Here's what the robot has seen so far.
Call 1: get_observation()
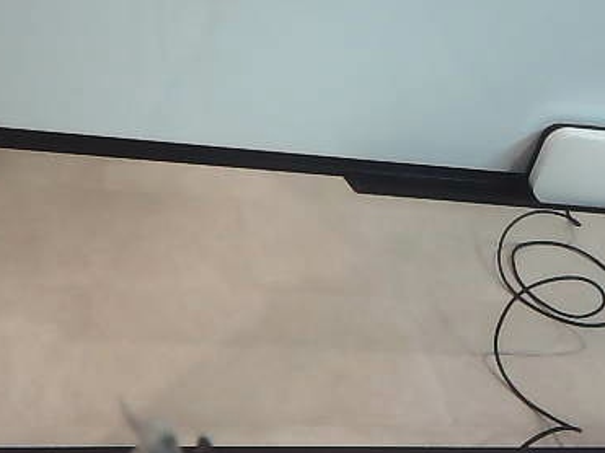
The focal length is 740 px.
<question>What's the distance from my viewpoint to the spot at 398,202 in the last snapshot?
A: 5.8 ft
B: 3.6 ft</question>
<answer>A</answer>
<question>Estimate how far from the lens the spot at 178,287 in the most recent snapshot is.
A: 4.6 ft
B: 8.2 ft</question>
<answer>A</answer>
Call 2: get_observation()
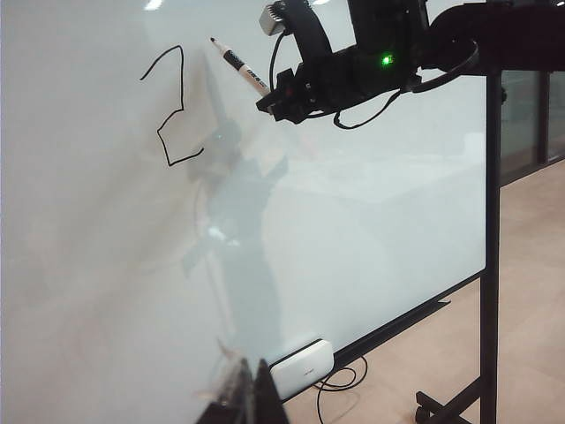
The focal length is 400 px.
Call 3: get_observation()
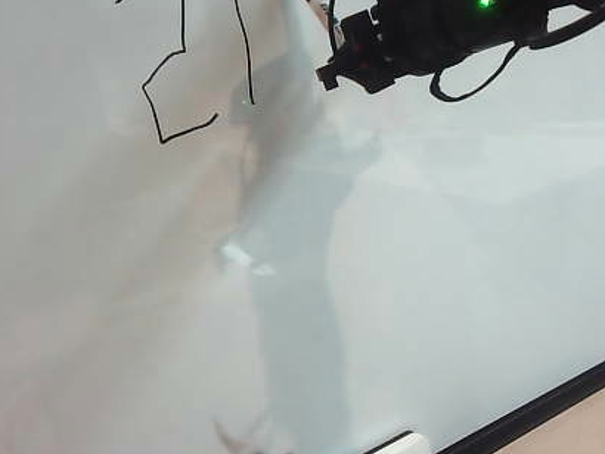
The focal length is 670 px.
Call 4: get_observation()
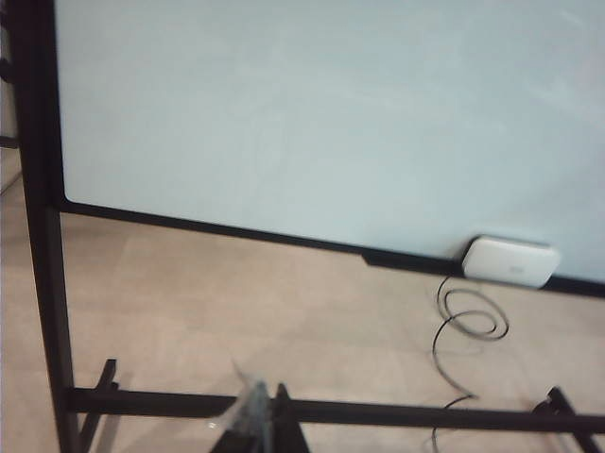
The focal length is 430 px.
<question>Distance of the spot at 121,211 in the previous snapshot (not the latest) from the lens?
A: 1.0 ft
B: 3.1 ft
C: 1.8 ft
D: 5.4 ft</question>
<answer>C</answer>
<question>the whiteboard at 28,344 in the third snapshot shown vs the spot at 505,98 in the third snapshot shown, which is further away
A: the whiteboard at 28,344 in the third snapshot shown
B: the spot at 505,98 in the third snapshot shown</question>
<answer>B</answer>
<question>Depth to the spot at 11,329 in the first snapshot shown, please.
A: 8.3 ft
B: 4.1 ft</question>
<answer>B</answer>
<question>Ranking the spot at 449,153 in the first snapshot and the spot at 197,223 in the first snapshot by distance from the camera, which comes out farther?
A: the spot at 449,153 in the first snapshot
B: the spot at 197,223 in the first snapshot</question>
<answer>B</answer>
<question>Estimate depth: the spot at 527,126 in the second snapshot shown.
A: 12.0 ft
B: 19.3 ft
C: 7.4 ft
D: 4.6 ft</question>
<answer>A</answer>
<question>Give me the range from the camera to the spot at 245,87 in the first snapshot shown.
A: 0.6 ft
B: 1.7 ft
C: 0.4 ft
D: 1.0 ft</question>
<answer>B</answer>
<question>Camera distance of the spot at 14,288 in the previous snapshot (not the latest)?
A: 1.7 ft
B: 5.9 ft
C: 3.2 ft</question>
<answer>A</answer>
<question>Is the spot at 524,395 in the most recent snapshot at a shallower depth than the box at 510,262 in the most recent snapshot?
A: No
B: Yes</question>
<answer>A</answer>
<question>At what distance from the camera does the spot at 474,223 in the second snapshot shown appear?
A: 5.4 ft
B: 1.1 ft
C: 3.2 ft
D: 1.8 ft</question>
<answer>C</answer>
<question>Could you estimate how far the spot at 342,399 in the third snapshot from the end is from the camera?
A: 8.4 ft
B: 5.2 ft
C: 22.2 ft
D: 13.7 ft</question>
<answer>B</answer>
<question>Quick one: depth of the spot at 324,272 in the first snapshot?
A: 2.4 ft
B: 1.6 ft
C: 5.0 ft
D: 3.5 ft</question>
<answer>C</answer>
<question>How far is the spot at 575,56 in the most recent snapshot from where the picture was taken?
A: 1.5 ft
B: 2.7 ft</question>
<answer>A</answer>
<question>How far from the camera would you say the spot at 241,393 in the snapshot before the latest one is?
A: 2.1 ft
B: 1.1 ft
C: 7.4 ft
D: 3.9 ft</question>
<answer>A</answer>
